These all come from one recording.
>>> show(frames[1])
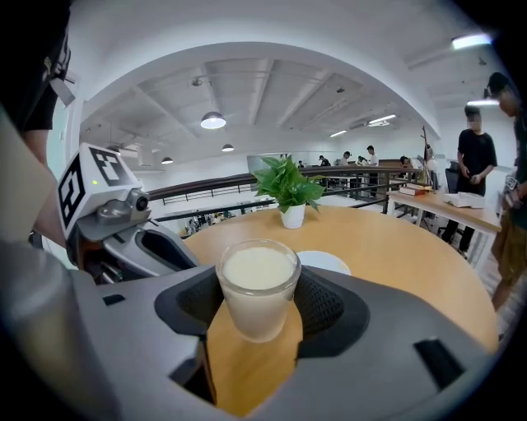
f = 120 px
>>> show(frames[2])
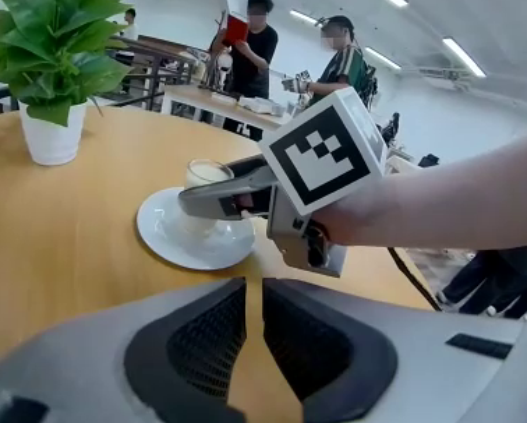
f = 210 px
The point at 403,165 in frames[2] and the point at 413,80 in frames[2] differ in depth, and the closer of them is the point at 403,165 in frames[2].
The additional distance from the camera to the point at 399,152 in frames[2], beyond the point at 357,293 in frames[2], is 4.79m.
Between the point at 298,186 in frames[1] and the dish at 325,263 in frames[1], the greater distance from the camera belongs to the point at 298,186 in frames[1].
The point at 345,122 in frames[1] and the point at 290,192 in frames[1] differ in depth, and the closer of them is the point at 290,192 in frames[1].
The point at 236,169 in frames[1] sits 5.44m from the camera.
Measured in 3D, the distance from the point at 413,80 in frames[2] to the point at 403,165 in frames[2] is 4.45m.
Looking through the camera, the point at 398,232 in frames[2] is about 0.16m away.
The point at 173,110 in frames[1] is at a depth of 2.65m.
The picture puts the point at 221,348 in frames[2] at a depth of 0.09m.
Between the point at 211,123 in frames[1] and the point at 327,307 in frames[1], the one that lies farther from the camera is the point at 211,123 in frames[1].
